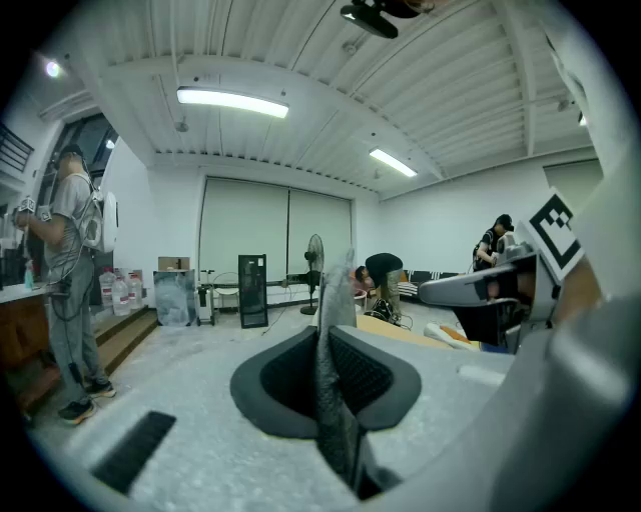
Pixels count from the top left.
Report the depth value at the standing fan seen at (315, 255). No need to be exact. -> It's 2.8 m away.
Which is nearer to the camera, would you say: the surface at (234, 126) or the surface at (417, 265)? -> The surface at (234, 126) is nearer the lens.
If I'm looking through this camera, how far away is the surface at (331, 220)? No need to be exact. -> Maybe 3.8 m.
